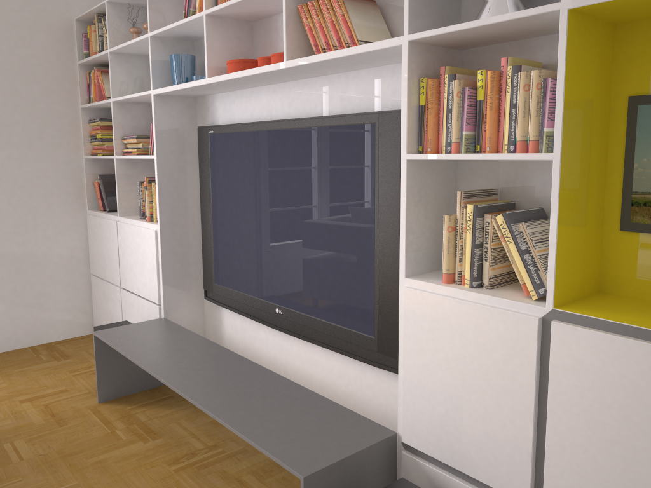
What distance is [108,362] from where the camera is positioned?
10.9ft

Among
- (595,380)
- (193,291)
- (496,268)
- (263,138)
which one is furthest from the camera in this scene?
(193,291)

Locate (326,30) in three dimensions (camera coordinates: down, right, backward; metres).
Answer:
(-0.79, 0.00, -2.22)

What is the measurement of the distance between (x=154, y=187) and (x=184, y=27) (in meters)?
1.02

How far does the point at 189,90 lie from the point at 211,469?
1986 millimetres

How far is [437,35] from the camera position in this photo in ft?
5.83

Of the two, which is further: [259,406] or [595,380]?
[259,406]

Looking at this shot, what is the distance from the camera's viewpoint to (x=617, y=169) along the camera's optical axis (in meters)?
1.66

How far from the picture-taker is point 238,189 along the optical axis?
3.12m

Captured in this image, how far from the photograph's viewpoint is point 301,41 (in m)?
2.39

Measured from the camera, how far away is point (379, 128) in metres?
2.26

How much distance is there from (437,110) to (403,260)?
0.52 metres

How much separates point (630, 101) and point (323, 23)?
1164 mm

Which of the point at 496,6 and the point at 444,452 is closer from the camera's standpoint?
the point at 496,6

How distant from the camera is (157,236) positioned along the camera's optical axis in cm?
351

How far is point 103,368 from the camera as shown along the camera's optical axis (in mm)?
3314

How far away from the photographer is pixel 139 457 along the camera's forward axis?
2720mm

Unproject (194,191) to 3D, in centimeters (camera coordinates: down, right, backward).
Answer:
(-26, -83, -360)

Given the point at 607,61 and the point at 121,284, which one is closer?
the point at 607,61

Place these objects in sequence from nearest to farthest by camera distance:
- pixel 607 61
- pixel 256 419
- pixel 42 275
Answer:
pixel 607 61 → pixel 256 419 → pixel 42 275

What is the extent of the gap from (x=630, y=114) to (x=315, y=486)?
58.4 inches

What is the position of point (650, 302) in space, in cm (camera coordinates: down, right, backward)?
(20, 92, -160)

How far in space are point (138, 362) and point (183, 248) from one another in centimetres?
97
